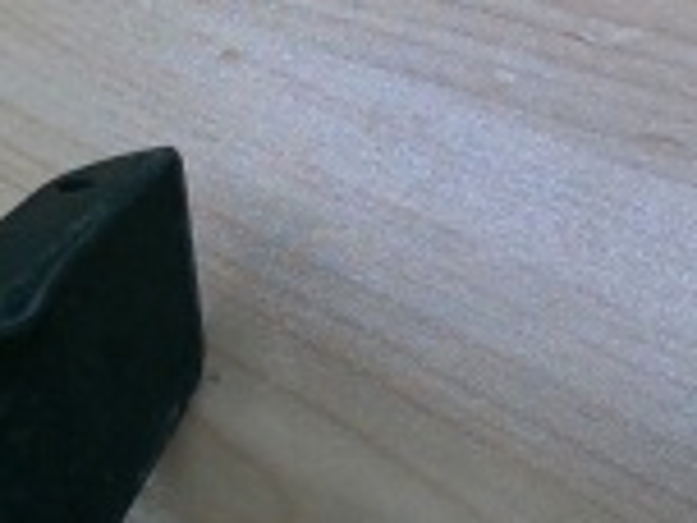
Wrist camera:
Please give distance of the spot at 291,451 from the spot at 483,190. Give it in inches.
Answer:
1.3 inches
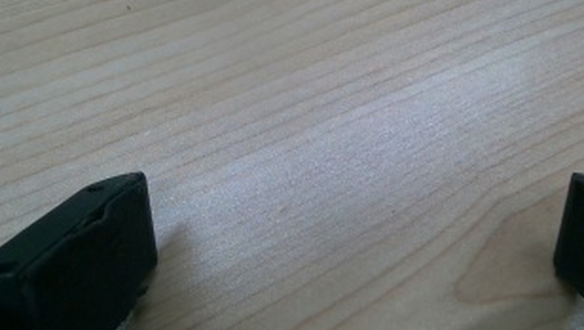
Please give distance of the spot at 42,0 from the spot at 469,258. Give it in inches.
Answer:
6.0 inches
